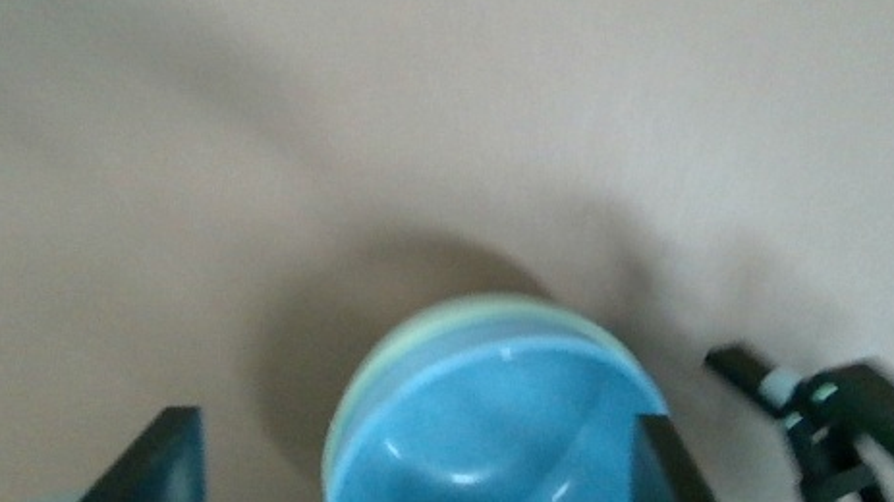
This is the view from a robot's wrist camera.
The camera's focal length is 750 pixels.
If the end effector should aim straight at the blue bowl near <489, 483>, what in-plane move is needed?
right 2.0 cm, down 8.8 cm
What depth would a depth sensor at the camera report for the blue bowl near <489, 483>?
approximately 32.6 cm
